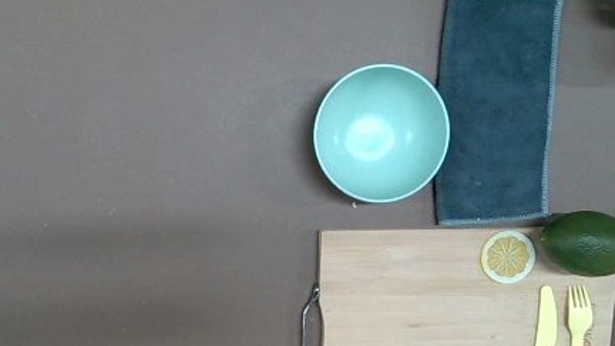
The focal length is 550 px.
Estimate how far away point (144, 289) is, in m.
0.613
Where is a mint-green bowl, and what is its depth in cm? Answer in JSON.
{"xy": [382, 133], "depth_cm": 57.5}
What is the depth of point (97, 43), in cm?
57.4
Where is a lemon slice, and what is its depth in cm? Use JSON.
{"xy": [508, 257], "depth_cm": 59.4}
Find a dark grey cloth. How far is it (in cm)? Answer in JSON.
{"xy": [500, 107], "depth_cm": 58.0}
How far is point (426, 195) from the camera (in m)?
0.598
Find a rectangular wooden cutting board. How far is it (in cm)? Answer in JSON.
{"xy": [432, 329], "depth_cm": 61.0}
